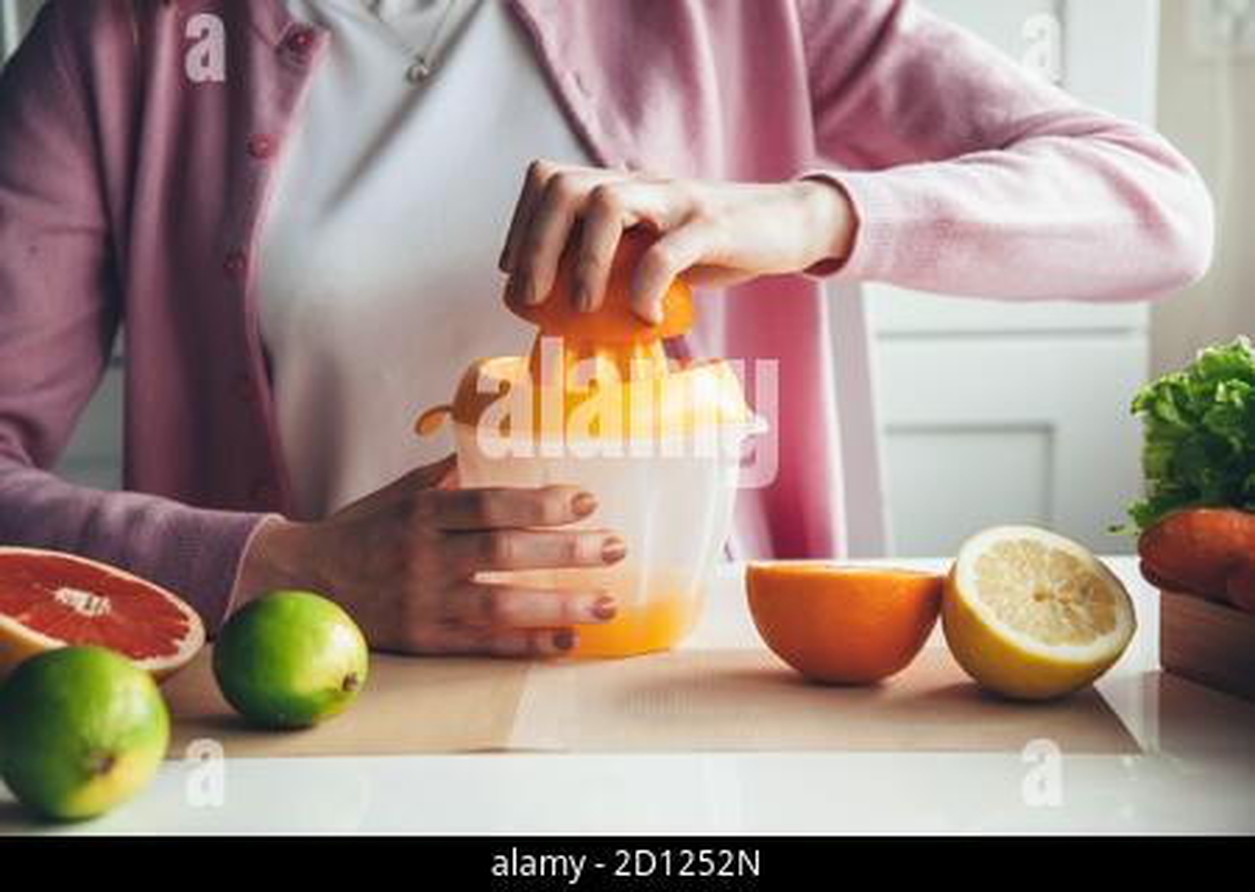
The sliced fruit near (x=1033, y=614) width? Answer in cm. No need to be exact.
About 7cm.
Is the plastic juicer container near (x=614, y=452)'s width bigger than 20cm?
No
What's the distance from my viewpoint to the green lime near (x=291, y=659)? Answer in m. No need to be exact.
It's about 0.97m away.
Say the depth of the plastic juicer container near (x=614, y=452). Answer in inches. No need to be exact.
The camera is 40in from the plastic juicer container near (x=614, y=452).
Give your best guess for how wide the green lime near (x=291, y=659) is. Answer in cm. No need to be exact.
About 5cm.
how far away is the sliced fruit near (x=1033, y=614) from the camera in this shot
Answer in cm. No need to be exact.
It's about 102cm away.
